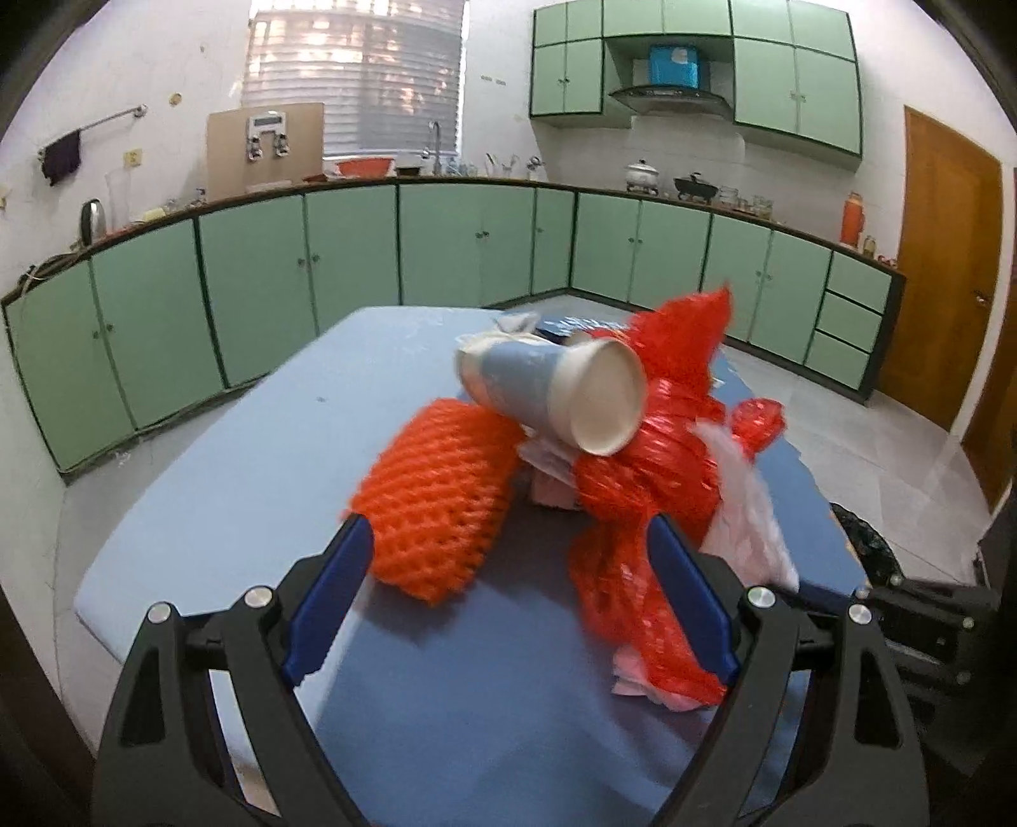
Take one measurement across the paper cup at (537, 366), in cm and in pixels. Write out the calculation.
True size ≈ 9.4 cm
Endpoints: (476, 334), (640, 420)
Apparent size = √((640 − 476)² + (420 − 334)²) = 185 px
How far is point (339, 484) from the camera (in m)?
0.252
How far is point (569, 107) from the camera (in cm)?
213.6
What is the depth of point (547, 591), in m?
0.189
